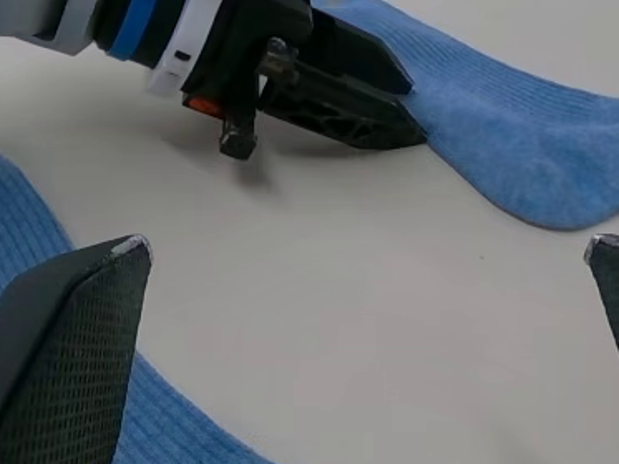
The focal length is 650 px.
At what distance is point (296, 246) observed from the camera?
232 millimetres

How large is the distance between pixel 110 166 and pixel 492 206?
14.8 cm

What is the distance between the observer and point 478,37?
32.8cm

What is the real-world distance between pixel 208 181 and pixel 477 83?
135 millimetres

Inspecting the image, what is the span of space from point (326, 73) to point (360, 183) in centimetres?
4.5

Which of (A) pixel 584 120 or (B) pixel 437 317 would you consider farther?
(A) pixel 584 120

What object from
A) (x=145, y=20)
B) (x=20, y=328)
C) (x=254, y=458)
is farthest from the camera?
(x=145, y=20)

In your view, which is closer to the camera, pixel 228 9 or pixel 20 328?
pixel 20 328

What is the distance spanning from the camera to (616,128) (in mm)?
268

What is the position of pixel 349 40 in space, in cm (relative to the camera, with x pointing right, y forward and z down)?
(1.6, 26.6, -8.0)

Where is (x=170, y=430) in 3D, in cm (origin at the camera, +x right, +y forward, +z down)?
(-3.9, 18.5, 5.5)

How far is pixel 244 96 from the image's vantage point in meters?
0.24

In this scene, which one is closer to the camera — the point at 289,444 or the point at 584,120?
the point at 289,444

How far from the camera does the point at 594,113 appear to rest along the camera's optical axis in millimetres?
282

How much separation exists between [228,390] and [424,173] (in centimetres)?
11.9

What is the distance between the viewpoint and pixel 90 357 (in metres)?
0.08

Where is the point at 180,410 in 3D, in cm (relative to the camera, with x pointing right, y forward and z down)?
(-3.7, 18.8, 5.1)

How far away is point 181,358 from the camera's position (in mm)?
202

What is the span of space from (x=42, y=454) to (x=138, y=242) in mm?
39

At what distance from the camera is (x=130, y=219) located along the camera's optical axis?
234mm

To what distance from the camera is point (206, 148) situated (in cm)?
26.0

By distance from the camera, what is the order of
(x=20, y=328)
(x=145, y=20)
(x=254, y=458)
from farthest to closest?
(x=145, y=20) > (x=254, y=458) > (x=20, y=328)

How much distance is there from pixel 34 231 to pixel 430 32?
20.6 centimetres
